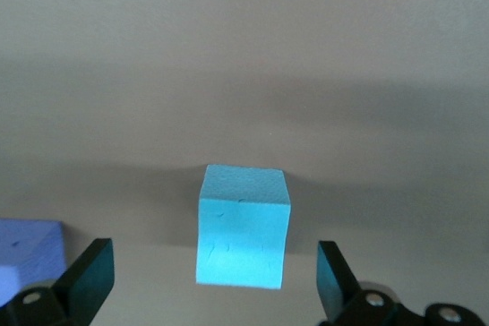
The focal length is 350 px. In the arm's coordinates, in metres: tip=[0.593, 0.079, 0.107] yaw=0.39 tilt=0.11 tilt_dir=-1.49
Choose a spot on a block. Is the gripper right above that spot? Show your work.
Block: at (244, 201)
Where the gripper would land: (226, 194)
Error right in the image ≈ 0.011 m
Error up in the image ≈ -0.002 m
Image right, in the arm's axes = (cos(yaw), sin(yaw)) = (cos(0.39), sin(0.39)) = (0.925, 0.380)
Image up, in the arm's axes = (-sin(yaw), cos(yaw)) = (-0.380, 0.925)
Move = error right × image right + error up × image up = 0.011 × (0.925, 0.380) + (-0.002) × (-0.380, 0.925) = (0.011, 0.002) m
Goal = tip + move = (0.593, 0.079) + (0.011, 0.002) = (0.604, 0.081) m
Length of the move = √(0.011² + 0.002²) = 0.011 m
Lined up (within 0.02 m)? 0.011 < 0.02, so yes
